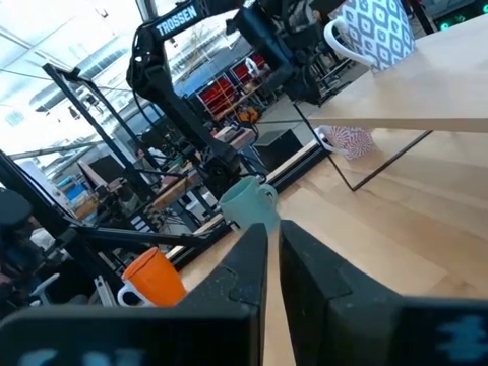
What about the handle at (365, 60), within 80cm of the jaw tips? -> Yep.
